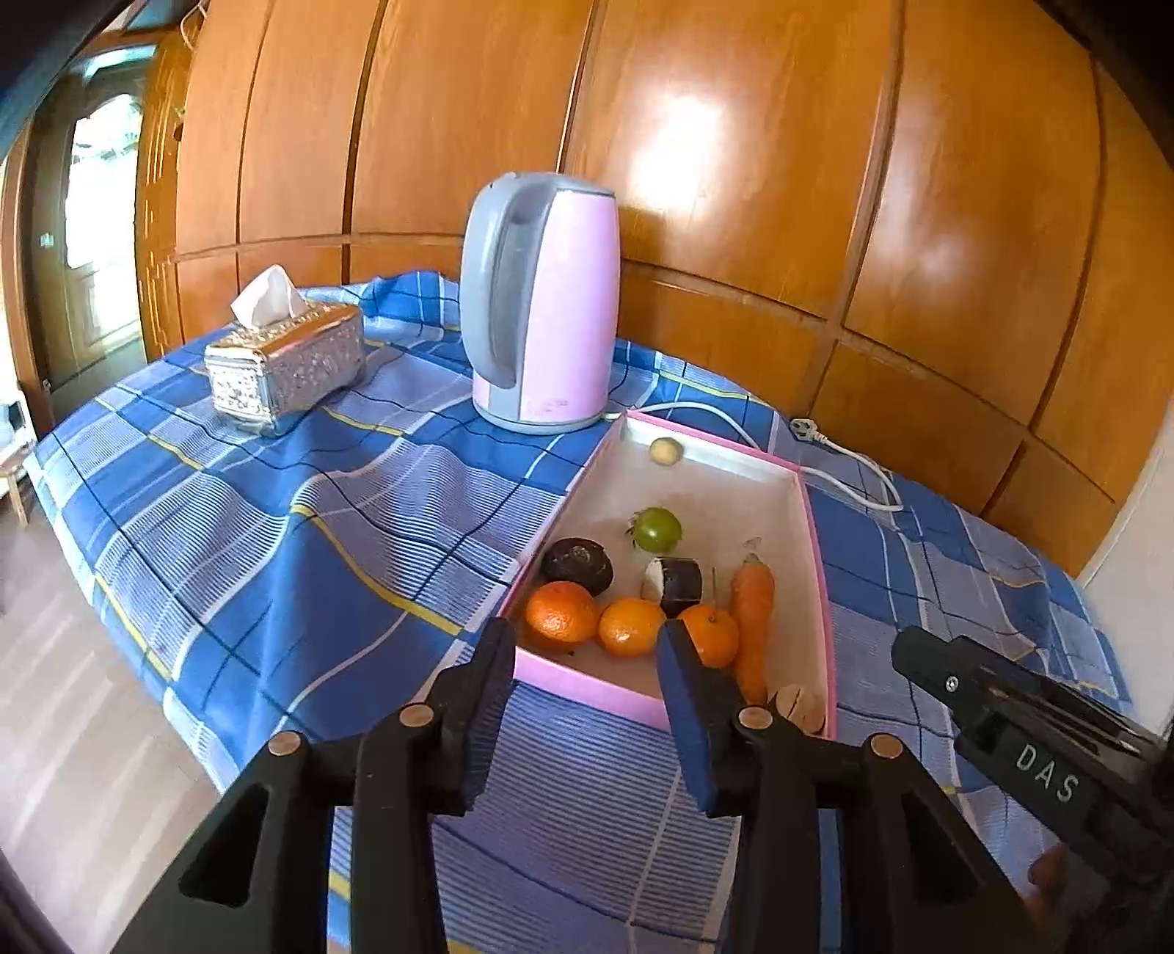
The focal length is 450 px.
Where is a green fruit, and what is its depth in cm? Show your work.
Position in the image: (658, 528)
Edges: (633, 516), (676, 544)
Apparent size = √((676 − 633)² + (544 − 516)²) = 51 px
Actual size ≈ 3.6 cm
Distance from the camera = focal length × actual size ÷ apparent size = 450 × 3.6 ÷ 51 = 31.8 cm
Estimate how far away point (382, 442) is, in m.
0.39
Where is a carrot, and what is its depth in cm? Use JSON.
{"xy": [756, 618], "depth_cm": 24.9}
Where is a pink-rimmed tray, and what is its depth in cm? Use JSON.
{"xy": [587, 678], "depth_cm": 19.6}
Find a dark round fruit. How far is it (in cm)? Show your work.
Position in the image: (579, 566)
Edges: (543, 555), (614, 574)
Apparent size = √((614 − 543)² + (574 − 555)²) = 73 px
Actual size ≈ 4.4 cm
Distance from the camera = focal length × actual size ÷ apparent size = 450 × 4.4 ÷ 73 = 27.1 cm
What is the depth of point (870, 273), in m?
0.42
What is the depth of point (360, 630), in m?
0.22
